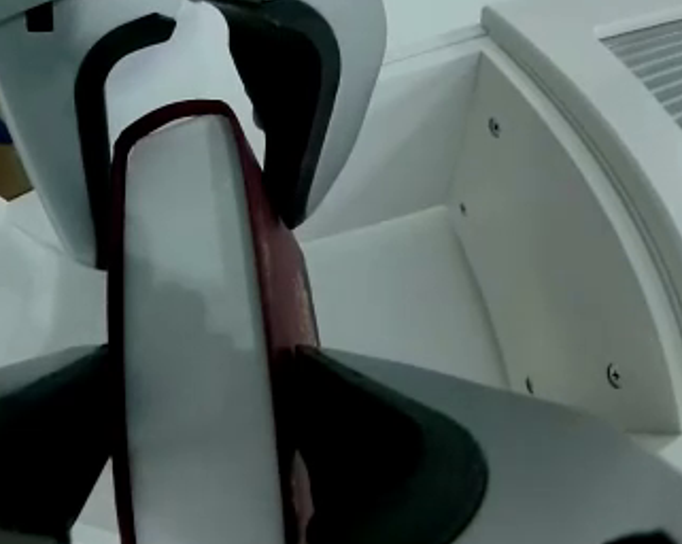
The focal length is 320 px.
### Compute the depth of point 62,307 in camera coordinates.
~29.6 cm

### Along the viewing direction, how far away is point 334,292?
~40.3 cm

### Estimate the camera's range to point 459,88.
~23.5 cm

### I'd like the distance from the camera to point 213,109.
~8.9 cm

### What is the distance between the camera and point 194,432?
~8.0 cm

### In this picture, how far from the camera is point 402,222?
~41.8 cm

